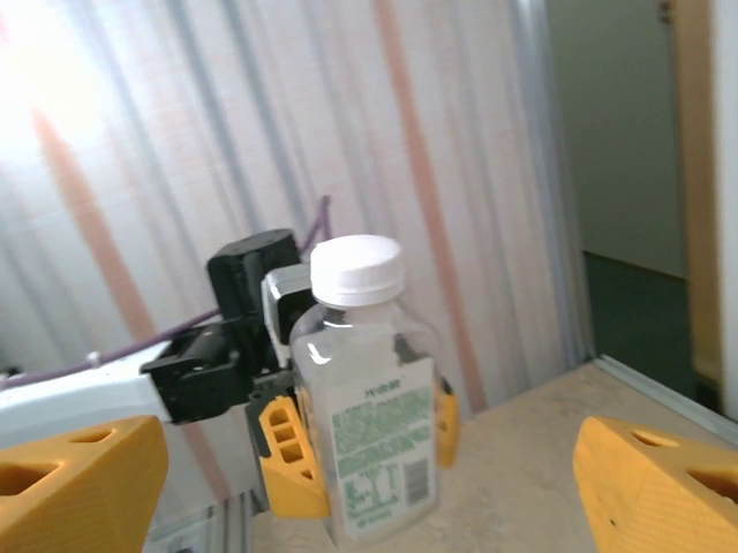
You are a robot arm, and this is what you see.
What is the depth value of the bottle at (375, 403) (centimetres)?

20.1 centimeters.

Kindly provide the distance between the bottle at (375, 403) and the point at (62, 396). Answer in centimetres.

31.0 centimeters.

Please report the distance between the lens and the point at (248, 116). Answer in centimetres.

69.7 centimeters.

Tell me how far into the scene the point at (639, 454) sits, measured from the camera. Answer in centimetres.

7.3 centimeters.

